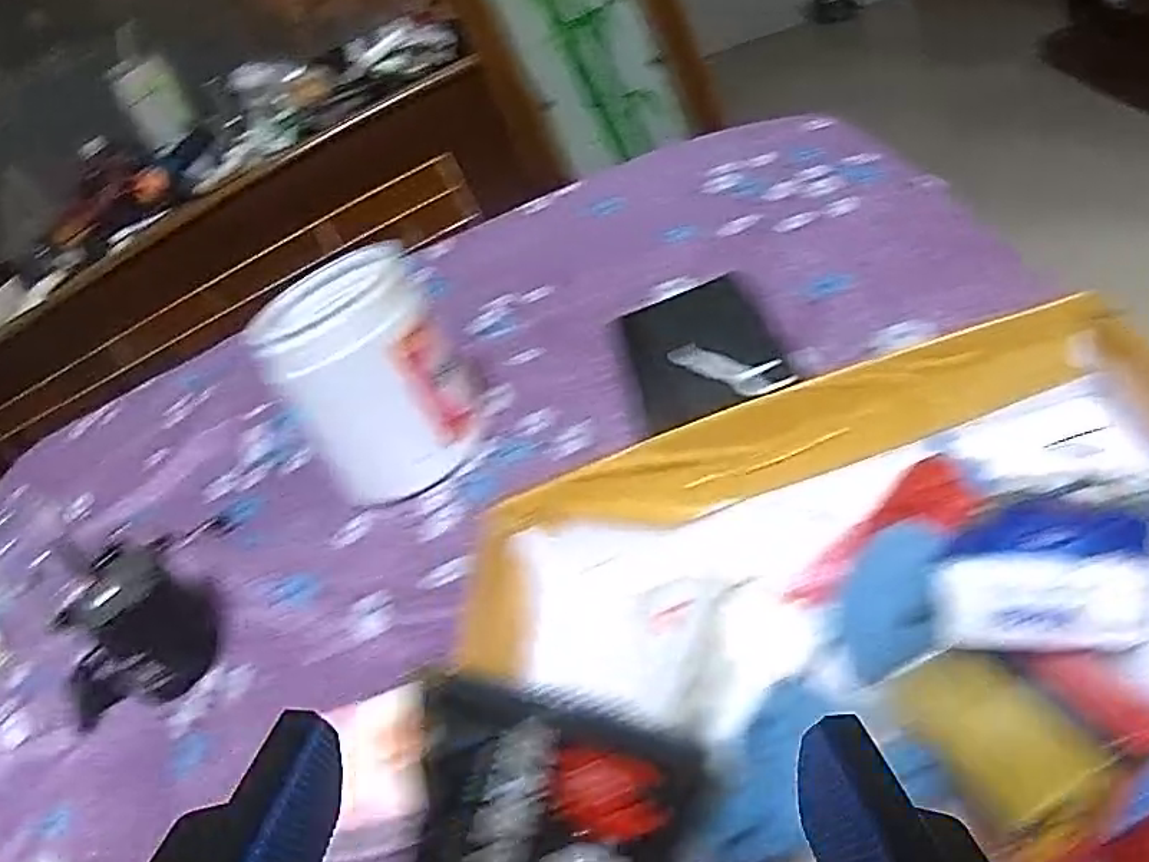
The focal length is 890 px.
**Compared with the yellow-rimmed box at (x=771, y=452), is the blue tissue pack farther from the camera or closer to it?**
Closer.

**Left or right: which way does the black phone travel to reach the blue tissue pack in this shot?**
Right.

**Moving the black phone horizontally to reach the white tub at (x=376, y=387): right or left?**
Left.

**Looking at this image, is the yellow-rimmed box at (x=771, y=452) placed to the right or the left of the white tub at (x=376, y=387)?**
Right.

